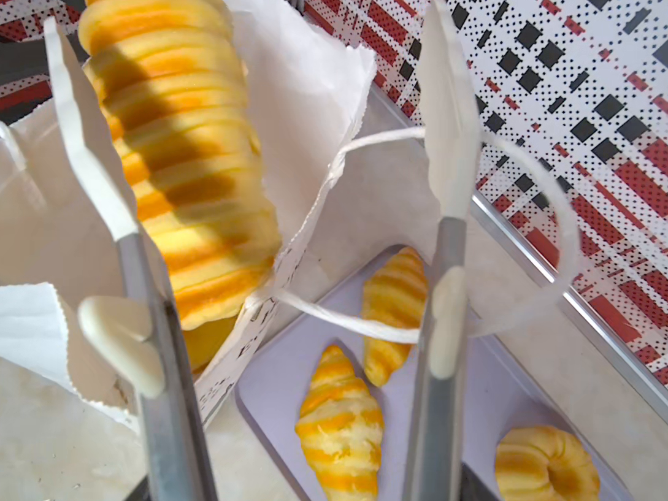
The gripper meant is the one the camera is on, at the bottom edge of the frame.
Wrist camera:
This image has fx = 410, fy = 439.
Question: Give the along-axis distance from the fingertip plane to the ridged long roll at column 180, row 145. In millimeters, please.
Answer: 78 mm.

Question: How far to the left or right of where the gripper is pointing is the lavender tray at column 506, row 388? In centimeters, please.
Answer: Right 22.6 cm.

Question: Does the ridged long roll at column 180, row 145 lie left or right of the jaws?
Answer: Left.

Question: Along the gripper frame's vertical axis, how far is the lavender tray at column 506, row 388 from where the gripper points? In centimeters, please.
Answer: Down 23.4 cm.

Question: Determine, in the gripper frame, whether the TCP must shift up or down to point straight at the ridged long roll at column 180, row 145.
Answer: Up.

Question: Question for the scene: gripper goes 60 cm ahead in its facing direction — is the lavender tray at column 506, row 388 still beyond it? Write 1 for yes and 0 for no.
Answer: 0

